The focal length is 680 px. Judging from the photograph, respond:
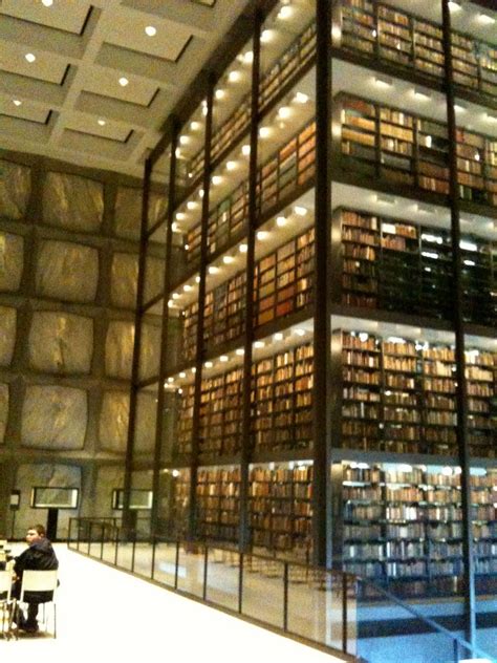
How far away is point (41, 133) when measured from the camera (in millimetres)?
16234

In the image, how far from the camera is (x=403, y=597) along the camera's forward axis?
836cm

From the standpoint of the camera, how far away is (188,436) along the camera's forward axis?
13648 millimetres

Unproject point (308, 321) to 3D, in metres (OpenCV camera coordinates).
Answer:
(0.79, -0.13, 8.91)

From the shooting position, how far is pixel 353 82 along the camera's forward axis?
9406 mm

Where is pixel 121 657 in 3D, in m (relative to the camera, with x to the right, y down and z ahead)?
(-0.95, 2.44, 5.11)

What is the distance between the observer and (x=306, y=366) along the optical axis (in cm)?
977

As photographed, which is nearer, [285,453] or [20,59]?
[285,453]

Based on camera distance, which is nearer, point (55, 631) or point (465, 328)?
point (55, 631)

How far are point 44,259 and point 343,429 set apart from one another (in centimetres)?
1057

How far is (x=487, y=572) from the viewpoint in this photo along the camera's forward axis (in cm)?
923

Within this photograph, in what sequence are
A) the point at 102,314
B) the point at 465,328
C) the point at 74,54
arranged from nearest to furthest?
the point at 465,328 < the point at 74,54 < the point at 102,314

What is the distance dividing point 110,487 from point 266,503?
7.34 metres

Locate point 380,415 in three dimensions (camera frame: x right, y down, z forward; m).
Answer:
(1.73, 1.11, 8.96)

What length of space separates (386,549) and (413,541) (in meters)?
0.45

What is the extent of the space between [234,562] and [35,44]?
424 inches

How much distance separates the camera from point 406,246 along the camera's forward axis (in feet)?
32.1

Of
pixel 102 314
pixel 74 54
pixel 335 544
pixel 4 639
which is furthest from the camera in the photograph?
pixel 102 314

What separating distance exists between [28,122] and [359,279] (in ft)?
34.5

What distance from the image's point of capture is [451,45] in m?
10.2

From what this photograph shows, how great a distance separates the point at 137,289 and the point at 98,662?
1274cm

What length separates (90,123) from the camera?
620 inches

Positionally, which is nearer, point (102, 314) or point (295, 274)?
point (295, 274)
